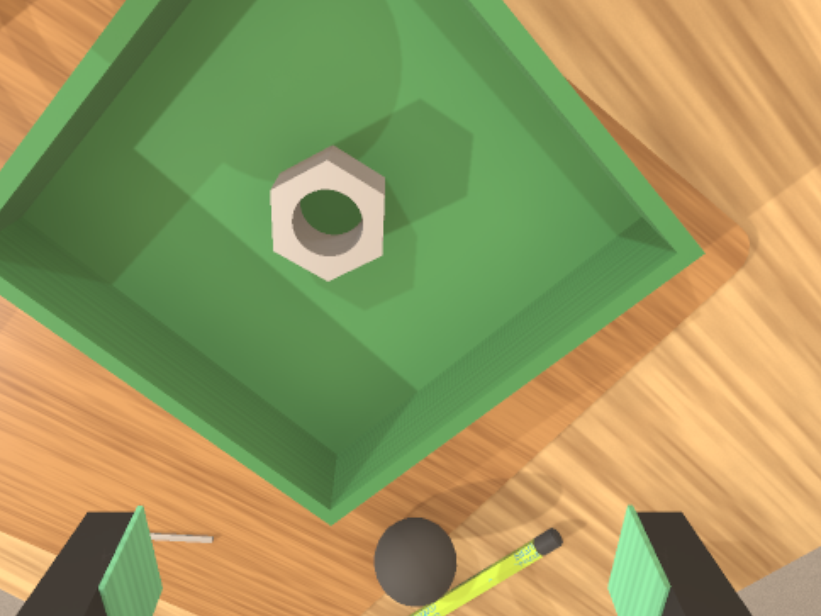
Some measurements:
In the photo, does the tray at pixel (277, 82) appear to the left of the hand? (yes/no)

yes

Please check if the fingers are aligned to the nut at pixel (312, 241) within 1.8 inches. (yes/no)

yes

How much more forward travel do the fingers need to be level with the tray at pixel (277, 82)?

about 6.2 inches

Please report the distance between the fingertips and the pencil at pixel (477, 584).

about 10.4 inches

